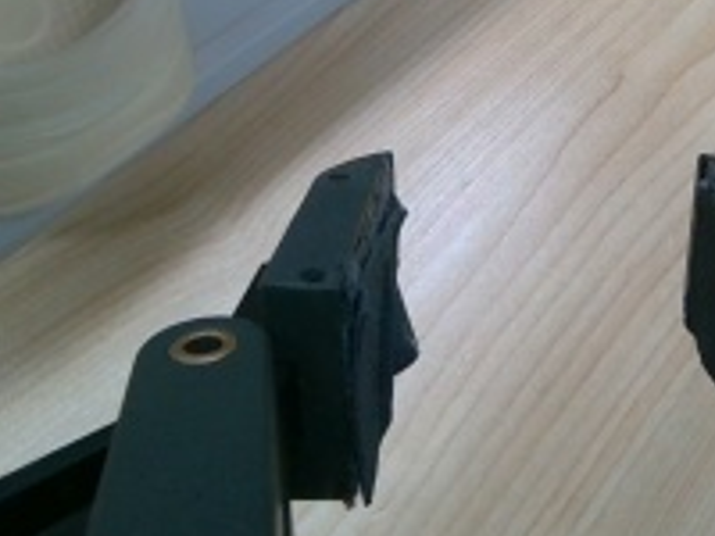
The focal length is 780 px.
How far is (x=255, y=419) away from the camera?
0.067 meters

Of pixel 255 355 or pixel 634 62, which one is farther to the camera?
pixel 634 62

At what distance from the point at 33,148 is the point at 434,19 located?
0.142m

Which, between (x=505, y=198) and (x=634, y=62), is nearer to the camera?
(x=505, y=198)

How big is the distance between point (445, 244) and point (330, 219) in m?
0.141

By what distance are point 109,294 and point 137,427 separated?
15.5 centimetres

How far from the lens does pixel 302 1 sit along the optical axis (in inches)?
9.80

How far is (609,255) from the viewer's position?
23.3cm

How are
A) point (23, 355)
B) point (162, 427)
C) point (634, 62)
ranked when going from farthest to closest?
point (634, 62), point (23, 355), point (162, 427)

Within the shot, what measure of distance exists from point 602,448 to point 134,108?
0.149m

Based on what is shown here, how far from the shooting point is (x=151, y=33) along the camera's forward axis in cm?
18.5

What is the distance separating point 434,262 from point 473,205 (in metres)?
0.024

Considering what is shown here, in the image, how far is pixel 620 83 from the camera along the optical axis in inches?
10.29

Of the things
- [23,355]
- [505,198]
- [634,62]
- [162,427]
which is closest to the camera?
[162,427]

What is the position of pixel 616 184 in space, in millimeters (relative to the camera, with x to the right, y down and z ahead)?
(85, -27, 244)

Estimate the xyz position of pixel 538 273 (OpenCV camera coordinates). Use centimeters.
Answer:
(5.4, 0.2, 22.8)

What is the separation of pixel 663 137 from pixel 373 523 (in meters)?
0.157

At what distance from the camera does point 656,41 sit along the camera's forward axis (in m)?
0.272

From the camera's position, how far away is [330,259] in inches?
3.26

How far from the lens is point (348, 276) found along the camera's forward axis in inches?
3.18

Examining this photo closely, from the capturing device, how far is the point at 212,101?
243mm

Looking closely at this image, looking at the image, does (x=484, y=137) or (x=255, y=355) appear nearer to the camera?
(x=255, y=355)

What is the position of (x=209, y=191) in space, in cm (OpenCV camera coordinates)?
(-4.2, -2.3, 23.1)
